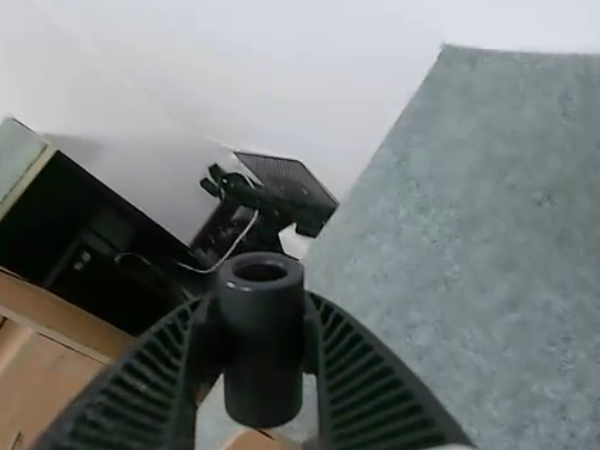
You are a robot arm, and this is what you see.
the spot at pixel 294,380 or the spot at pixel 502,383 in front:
the spot at pixel 294,380
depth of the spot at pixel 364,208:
52 cm
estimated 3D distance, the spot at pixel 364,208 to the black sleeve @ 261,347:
41 cm
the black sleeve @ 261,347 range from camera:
12 cm
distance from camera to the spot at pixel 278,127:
92 cm
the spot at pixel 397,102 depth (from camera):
66 cm
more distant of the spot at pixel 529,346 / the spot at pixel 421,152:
the spot at pixel 421,152
